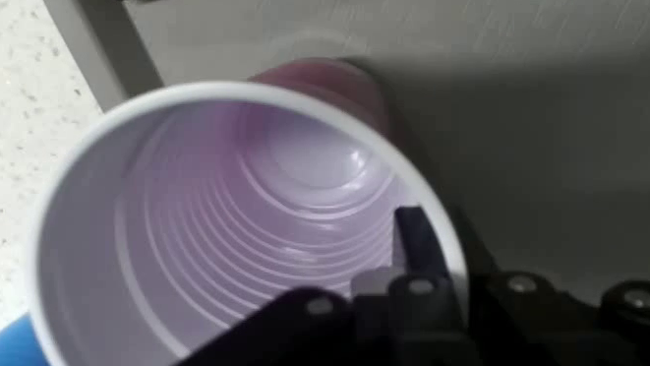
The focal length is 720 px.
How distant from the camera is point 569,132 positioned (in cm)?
25.5

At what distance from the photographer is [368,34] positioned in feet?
0.822

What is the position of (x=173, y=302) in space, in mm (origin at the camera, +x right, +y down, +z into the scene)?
(-39, 30, 182)

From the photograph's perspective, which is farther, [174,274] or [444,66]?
[444,66]

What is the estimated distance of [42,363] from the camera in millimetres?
244

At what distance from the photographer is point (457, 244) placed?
14.1 cm

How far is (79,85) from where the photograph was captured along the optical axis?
26.8cm

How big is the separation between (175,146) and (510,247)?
0.462 ft

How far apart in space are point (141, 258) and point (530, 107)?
146 millimetres

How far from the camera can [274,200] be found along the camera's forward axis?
231mm

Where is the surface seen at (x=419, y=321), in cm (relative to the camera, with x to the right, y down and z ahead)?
(1.5, 2.3, 11.9)

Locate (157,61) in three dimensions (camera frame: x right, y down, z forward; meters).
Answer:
(-0.061, -0.044, 0.261)

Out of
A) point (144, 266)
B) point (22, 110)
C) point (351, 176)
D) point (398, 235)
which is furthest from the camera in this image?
point (22, 110)

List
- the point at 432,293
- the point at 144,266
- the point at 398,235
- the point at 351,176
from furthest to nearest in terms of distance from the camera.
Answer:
the point at 351,176
the point at 144,266
the point at 398,235
the point at 432,293

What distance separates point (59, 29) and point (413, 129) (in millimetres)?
131

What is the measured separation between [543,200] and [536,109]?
34mm

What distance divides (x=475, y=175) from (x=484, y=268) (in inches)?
4.98

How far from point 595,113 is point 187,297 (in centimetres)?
15.4

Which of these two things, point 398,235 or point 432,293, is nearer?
point 432,293

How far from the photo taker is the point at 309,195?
0.778 feet

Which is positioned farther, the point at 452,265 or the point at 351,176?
the point at 351,176

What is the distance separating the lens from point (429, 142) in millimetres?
261

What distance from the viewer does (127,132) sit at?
0.145 meters
